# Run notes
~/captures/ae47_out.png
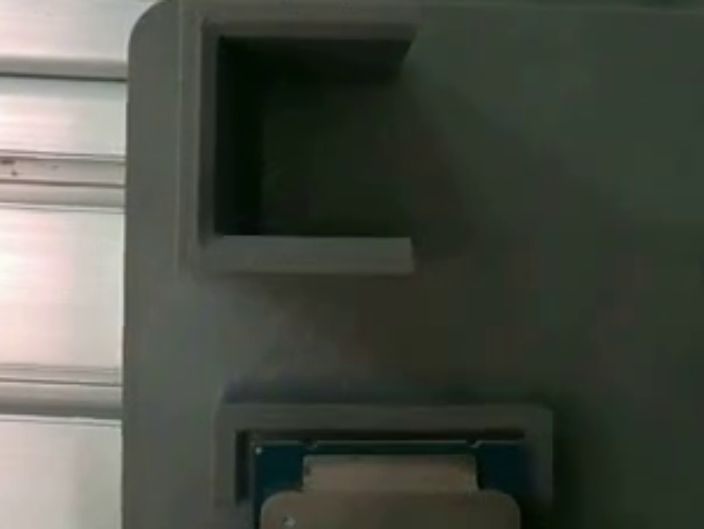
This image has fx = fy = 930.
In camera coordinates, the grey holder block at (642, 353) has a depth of 17 centimetres.
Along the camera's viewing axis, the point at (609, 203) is 17 centimetres out.
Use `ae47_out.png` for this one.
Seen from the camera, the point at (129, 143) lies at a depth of 17 centimetres.
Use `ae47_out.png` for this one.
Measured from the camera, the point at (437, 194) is 17 centimetres away.
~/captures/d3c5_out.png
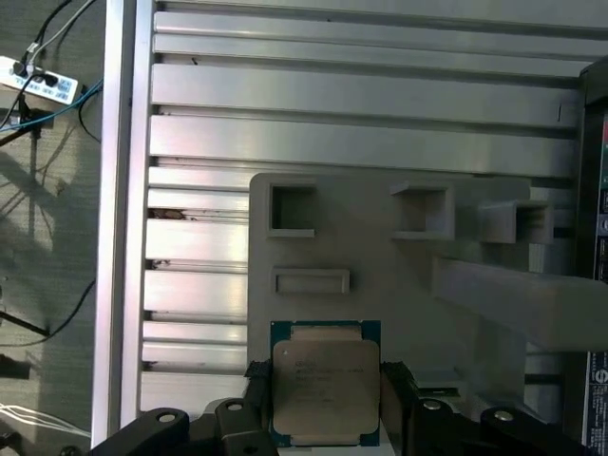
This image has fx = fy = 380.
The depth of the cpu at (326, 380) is 14 centimetres.
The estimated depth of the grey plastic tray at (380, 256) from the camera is 29 centimetres.
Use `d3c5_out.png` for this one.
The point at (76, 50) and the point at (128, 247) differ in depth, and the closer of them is the point at (128, 247).
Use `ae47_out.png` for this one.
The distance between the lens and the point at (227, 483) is 15 centimetres.
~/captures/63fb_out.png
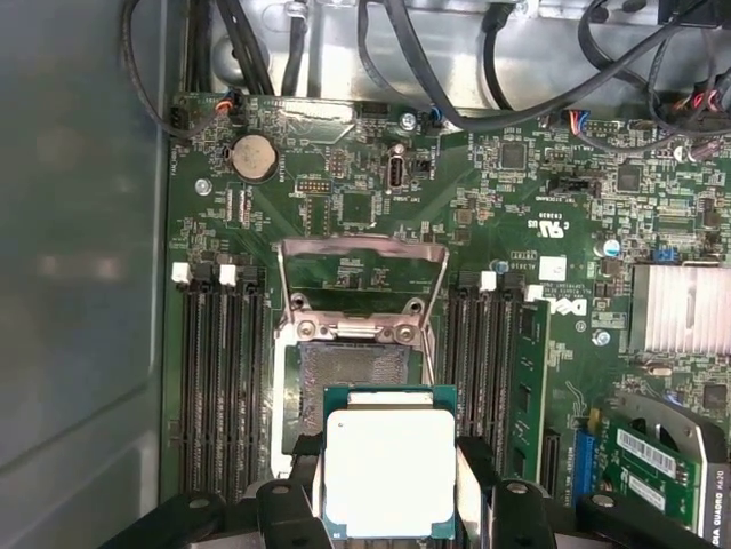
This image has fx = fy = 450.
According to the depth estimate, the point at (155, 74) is 20 centimetres from the camera.
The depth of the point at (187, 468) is 22 centimetres.
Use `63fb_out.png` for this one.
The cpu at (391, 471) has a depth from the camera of 14 centimetres.
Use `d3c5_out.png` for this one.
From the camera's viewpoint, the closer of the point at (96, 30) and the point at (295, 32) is the point at (295, 32).
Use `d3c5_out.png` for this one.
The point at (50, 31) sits 109 centimetres from the camera.
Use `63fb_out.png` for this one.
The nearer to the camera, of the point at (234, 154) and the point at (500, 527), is the point at (500, 527).
